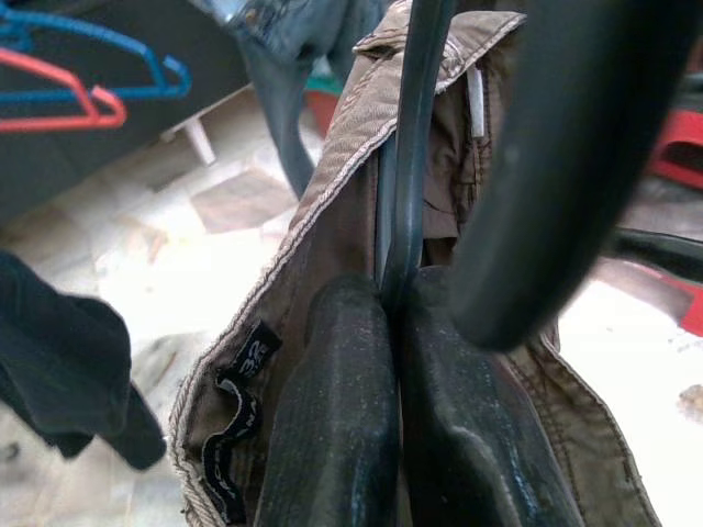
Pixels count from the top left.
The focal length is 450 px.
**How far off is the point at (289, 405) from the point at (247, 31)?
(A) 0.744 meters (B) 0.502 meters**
A

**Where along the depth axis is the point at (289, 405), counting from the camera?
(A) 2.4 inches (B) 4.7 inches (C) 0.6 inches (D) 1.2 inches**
A

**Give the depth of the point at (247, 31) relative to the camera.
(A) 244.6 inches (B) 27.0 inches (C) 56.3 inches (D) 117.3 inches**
B

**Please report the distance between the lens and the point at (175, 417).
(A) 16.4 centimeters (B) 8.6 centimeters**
B

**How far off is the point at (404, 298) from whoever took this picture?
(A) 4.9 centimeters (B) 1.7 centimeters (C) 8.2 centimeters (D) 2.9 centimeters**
C

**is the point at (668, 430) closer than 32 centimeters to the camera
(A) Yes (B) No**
B

